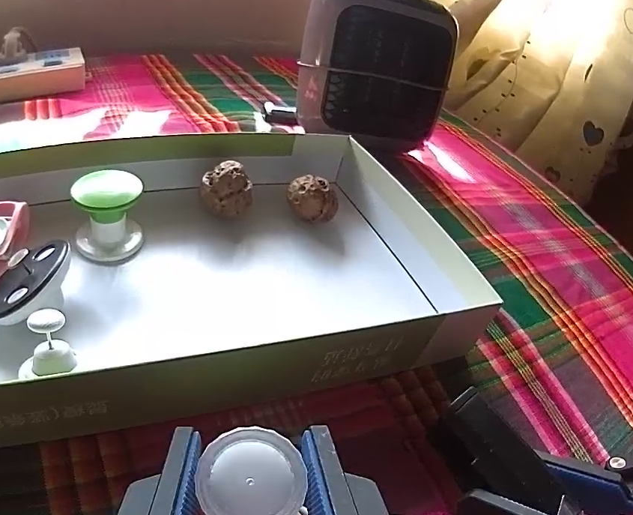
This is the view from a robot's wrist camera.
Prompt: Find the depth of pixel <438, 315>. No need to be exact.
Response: The depth is 7 inches.

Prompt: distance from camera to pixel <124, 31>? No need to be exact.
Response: Estimated at 19 inches.

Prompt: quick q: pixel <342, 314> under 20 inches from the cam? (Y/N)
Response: Y

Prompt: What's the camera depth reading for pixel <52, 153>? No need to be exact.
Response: Looks like 8 inches.

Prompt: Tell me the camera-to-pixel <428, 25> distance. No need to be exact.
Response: That's 12 inches.

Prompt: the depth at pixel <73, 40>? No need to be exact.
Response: Approximately 18 inches.

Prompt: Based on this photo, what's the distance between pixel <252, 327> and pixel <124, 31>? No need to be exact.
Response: It comes to 19 inches.

